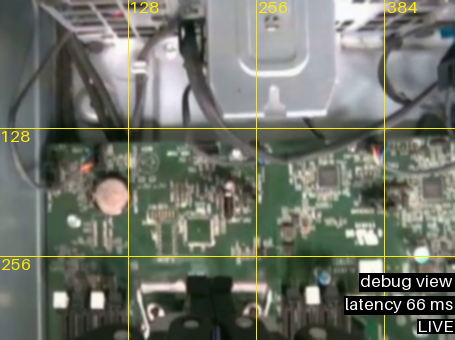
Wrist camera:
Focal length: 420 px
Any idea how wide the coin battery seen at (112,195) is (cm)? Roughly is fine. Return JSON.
{"answer_cm": 2}
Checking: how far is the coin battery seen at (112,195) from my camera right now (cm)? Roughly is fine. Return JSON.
{"answer_cm": 24}
